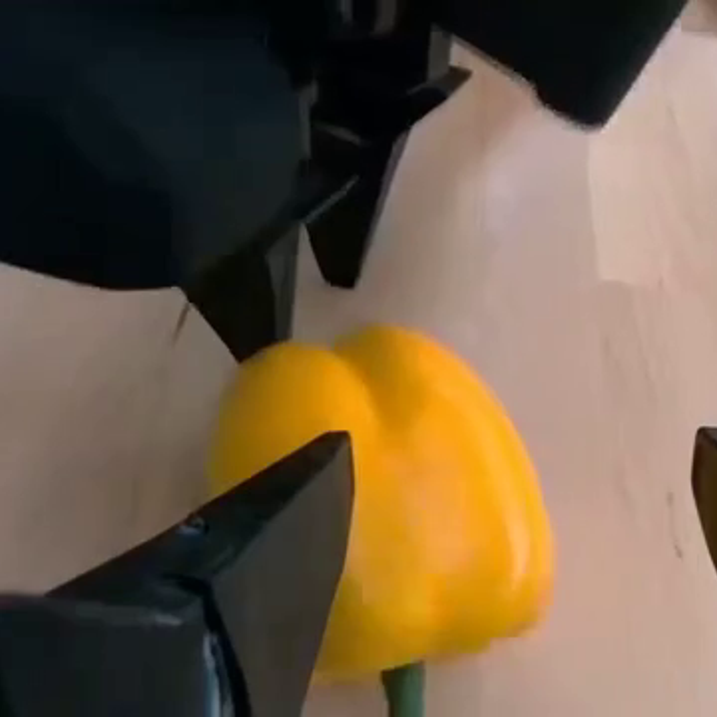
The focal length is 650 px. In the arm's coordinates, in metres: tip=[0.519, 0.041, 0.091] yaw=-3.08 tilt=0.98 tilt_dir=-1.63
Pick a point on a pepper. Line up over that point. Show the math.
Pepper: at (389, 500)
Spot straight below the gripper: (482, 528)
Offset right in the picture ≈ -0.019 m
Offset up in the picture ≈ 0.002 m
Picture right, in the arm's axes = (cos(yaw), sin(yaw)) = (cos(-3.08), sin(-3.08)) = (-0.998, -0.062)
Picture up, in the arm's axes = (-sin(yaw), cos(yaw)) = (0.062, -0.998)
Move = offset right · picture right + offset up · picture up = -0.019 · (-0.998, -0.062) + 0.002 · (0.062, -0.998) = (0.019, -0.001) m
Target = tip + move = (0.519, 0.041) + (0.019, -0.001) = (0.538, 0.040) m
Length of the move = √(0.019² + (-0.001)²) = 0.019 m
Already lined up (within 0.02 m)? 0.019 < 0.02, so yes
